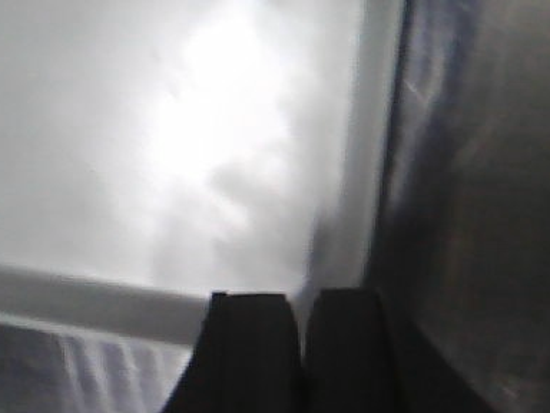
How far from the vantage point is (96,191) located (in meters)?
0.20

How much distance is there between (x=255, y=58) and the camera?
0.19 meters

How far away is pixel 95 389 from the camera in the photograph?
21.1 cm

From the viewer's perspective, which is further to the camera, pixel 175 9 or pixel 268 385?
pixel 175 9

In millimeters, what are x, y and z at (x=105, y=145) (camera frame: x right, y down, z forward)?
(-47, -17, 199)

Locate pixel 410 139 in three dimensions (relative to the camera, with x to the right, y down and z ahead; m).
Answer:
(0.037, -0.018, 0.190)

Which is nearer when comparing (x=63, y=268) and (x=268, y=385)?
(x=268, y=385)

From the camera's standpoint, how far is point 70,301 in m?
0.20

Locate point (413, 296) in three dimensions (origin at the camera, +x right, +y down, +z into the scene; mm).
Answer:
(37, 24, 193)

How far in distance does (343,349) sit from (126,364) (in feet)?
0.41

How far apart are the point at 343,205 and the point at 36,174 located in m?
0.09

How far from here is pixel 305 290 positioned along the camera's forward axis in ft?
0.64

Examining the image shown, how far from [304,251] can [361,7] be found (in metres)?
0.07

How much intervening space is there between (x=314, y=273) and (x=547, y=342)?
0.211ft

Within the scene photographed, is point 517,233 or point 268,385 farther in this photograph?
point 517,233

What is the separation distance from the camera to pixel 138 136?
198 mm

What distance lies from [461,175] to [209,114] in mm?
71

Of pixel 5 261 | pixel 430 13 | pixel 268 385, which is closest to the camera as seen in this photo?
pixel 268 385

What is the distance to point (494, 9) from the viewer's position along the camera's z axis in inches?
7.29

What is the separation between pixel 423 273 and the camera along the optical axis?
0.631 ft

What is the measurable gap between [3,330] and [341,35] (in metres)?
0.13

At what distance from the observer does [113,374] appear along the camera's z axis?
0.21 metres

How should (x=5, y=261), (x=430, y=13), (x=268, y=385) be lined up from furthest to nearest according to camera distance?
(x=5, y=261)
(x=430, y=13)
(x=268, y=385)
